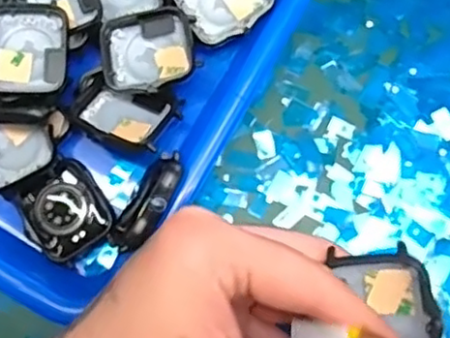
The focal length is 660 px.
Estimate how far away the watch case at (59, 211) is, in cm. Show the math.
Edge pixels: (41, 173), (92, 248)
Real span: about 4.3 cm
Span in the image = sqrt((92 - 41)^2 + (248 - 173)^2) = 91 px
Depth = focal length * real span / span in the image = 660 * 4.3 / 91 = 31.2 cm
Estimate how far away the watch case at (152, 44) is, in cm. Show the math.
Edge pixels: (100, 48), (193, 48)
Real span: about 4.4 cm
Span in the image = 193 - 100 = 93 px
Depth = focal length * real span / span in the image = 660 * 4.4 / 93 = 31.2 cm
